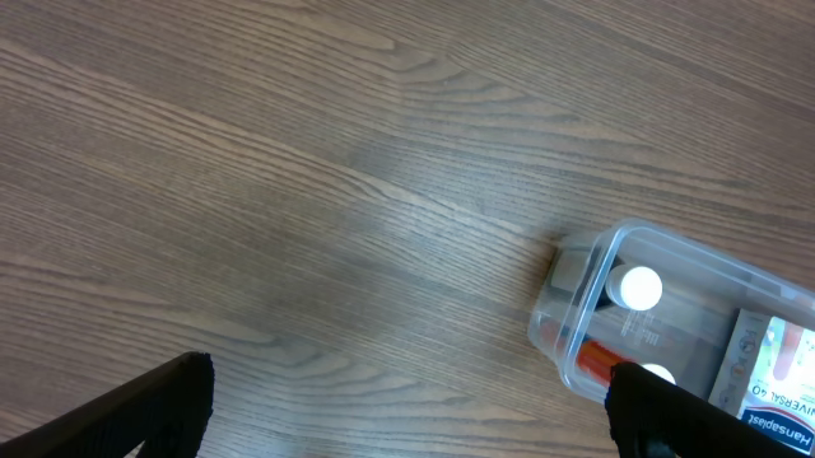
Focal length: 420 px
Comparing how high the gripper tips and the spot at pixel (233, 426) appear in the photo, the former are higher.
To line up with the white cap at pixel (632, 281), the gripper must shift right.
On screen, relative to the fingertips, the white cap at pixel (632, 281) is higher.
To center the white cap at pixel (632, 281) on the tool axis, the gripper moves 15 centimetres right and 8 centimetres down.
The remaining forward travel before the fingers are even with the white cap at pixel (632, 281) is 16 centimetres.
